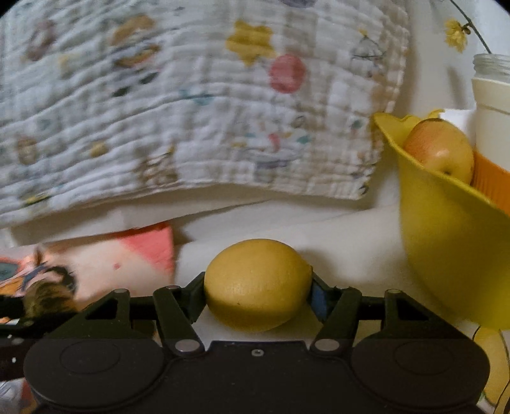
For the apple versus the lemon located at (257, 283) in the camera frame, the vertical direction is up.
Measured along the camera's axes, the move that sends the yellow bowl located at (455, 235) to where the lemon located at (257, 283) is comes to 10 cm left, 2 cm down and 2 cm forward.
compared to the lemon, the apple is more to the right in this shot.
